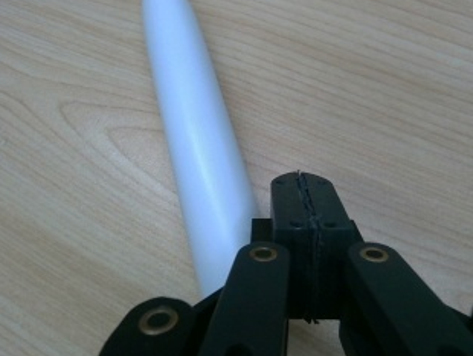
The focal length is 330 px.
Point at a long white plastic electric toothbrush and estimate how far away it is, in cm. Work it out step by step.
Location: (214, 187)
Endpoints: (170, 147), (233, 132)
Span in pixels = sqrt((233 - 170)^2 + (147 - 132)^2) = 65 px
True span ≈ 2.4 cm
Depth = focal length * true span / span in pixels = 330 * 2.4 / 65 = 12.2 cm
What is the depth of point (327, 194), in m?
0.090
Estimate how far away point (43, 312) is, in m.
0.116
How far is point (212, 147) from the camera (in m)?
0.123
